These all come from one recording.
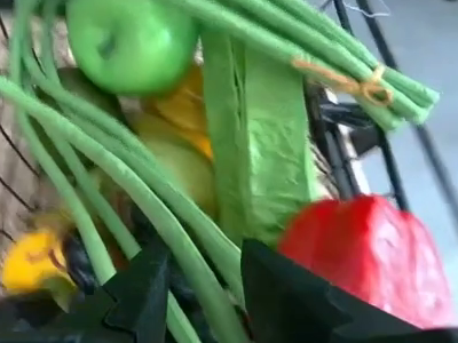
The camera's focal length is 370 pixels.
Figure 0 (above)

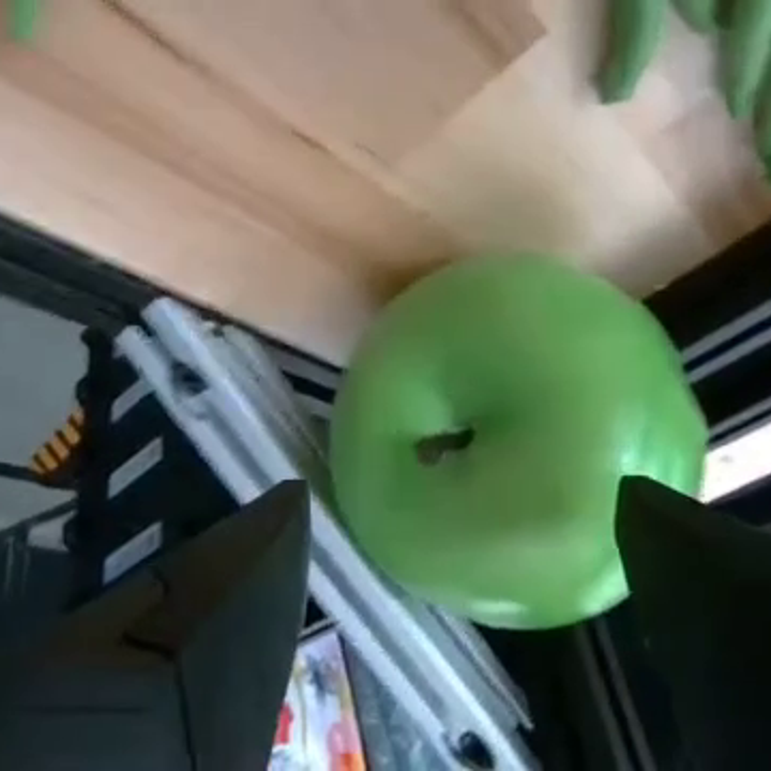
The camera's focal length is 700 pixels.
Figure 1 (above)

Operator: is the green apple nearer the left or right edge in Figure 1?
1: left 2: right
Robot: 2
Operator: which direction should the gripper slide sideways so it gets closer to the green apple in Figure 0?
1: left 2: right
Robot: 1
